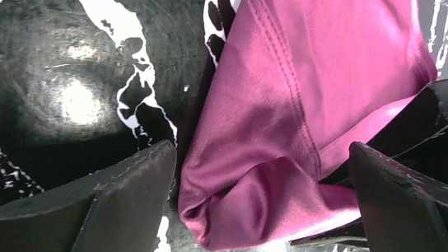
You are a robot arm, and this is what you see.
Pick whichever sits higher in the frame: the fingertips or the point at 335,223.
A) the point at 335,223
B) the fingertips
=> B) the fingertips
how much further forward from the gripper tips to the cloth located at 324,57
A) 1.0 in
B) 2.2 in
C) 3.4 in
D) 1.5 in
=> C) 3.4 in
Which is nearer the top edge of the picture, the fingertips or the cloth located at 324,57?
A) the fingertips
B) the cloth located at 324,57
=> B) the cloth located at 324,57
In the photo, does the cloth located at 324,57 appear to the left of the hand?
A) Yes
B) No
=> B) No
